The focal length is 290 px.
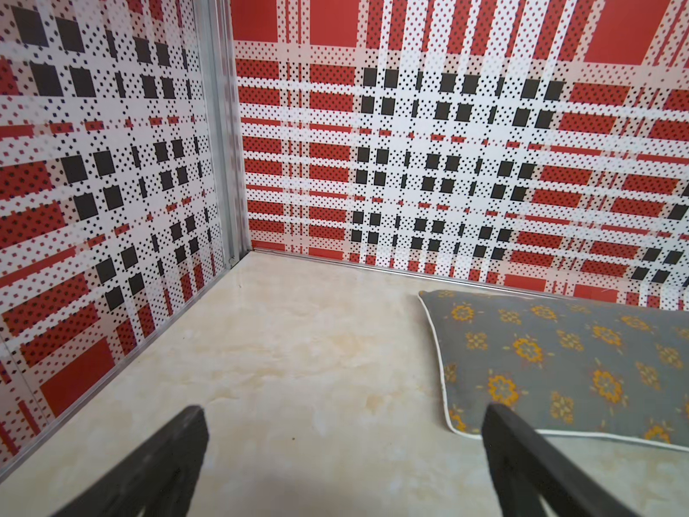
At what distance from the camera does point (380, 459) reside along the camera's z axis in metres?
0.231

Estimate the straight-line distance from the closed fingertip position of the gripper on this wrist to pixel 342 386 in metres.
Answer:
0.204

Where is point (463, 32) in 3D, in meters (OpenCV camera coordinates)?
(0.154, -0.276, 0.376)

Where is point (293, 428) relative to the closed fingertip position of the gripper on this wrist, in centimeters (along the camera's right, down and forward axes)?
(-4.3, 8.5, 15.1)

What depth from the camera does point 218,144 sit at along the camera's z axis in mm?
453

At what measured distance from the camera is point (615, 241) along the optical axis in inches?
18.30

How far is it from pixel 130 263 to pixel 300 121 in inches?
11.83

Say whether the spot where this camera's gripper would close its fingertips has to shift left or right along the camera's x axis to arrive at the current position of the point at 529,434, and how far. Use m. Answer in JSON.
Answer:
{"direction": "right", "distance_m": 0.049}

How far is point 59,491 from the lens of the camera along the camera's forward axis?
0.200 metres

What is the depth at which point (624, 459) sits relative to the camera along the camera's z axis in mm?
245

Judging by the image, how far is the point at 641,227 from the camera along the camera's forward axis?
1.473 feet

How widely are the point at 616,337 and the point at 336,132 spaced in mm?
415

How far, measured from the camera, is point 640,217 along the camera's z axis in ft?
1.452

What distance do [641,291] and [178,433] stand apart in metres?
0.682

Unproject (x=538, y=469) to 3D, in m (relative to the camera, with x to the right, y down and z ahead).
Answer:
(0.046, 0.047, 0.070)

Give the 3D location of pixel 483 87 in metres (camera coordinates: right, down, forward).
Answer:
(0.191, -0.221, 0.400)

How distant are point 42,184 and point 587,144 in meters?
0.631

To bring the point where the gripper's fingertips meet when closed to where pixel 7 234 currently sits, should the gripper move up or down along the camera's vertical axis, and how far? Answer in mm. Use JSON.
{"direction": "up", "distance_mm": 67}

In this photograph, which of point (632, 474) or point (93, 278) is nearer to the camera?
point (632, 474)

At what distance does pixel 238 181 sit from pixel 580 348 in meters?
0.503

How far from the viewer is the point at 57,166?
254 mm

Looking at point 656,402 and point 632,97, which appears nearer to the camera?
point 656,402

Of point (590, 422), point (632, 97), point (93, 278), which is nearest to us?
point (590, 422)

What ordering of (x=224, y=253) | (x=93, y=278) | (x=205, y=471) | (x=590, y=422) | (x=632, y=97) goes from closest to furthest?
(x=205, y=471)
(x=590, y=422)
(x=93, y=278)
(x=632, y=97)
(x=224, y=253)

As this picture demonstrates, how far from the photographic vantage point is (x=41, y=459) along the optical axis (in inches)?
8.49

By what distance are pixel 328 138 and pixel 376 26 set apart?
0.493ft

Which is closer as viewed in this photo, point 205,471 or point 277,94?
point 205,471
